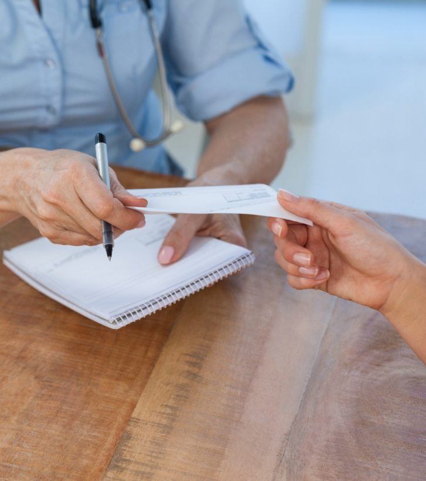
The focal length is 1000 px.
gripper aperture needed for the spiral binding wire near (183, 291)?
0.010 m
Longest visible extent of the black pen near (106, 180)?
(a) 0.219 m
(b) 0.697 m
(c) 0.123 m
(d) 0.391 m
(c)
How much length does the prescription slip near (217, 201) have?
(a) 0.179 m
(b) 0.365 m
(a)
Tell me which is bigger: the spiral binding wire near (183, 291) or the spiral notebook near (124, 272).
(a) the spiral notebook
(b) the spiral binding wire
(a)
